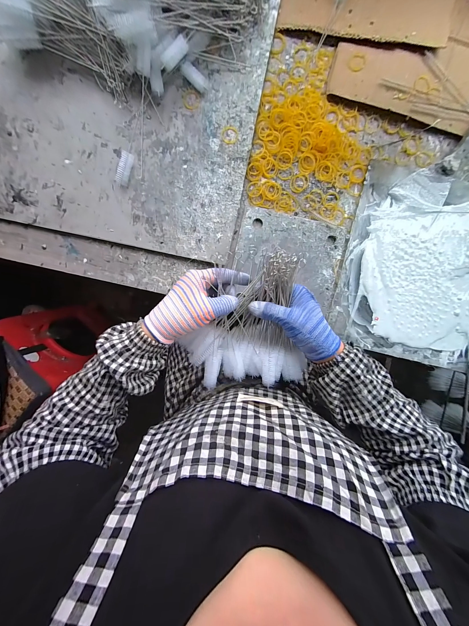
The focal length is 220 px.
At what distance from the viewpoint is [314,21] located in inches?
14.66

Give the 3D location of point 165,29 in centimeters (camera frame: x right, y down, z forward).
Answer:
(-10.2, -41.7, 33.0)

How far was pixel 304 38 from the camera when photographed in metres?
0.382

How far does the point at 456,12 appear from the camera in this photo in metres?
0.369

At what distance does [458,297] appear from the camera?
1.376ft

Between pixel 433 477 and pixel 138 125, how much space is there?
2.207ft

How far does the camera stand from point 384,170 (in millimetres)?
402

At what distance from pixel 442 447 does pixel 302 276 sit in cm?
31.6

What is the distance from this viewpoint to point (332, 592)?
15.7 cm

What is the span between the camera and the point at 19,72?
373 millimetres

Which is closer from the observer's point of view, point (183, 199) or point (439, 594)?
point (439, 594)

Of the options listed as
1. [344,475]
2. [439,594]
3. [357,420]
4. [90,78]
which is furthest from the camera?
[90,78]

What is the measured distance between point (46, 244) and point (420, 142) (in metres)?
0.705

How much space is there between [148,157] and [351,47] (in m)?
0.391

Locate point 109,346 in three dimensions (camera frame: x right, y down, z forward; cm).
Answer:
(-15.3, 4.1, 27.4)

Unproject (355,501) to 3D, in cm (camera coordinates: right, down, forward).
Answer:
(10.9, 16.8, 20.1)

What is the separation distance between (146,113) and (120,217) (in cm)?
17.8

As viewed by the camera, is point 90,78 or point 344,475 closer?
point 344,475

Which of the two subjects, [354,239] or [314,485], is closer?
[314,485]

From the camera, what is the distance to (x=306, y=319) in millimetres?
310

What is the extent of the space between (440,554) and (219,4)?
2.278 feet

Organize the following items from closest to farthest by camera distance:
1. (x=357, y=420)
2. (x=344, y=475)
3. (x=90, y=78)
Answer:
(x=344, y=475)
(x=357, y=420)
(x=90, y=78)

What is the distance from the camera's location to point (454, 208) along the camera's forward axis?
401 mm
